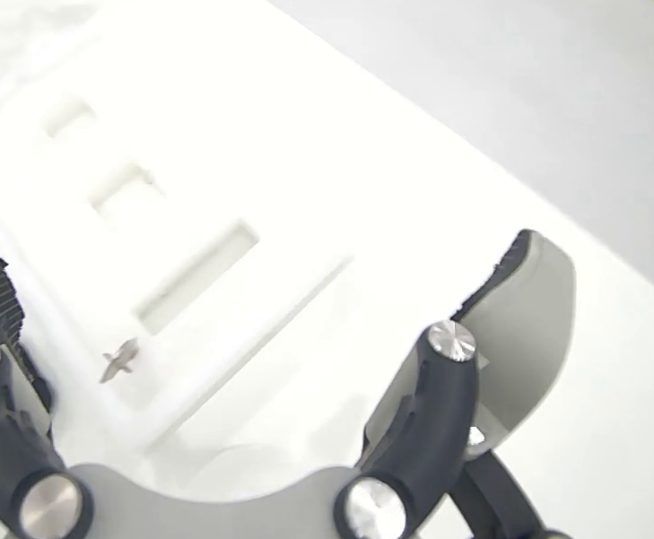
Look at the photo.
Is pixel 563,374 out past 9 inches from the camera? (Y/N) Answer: Y
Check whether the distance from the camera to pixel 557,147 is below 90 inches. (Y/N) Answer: Y
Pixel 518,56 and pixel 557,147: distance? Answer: approximately 11.9 inches
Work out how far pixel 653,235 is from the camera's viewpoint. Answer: approximately 43.7 inches
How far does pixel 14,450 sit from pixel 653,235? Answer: approximately 51.9 inches
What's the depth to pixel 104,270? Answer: approximately 10.8 inches
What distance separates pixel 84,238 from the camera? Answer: approximately 10.9 inches
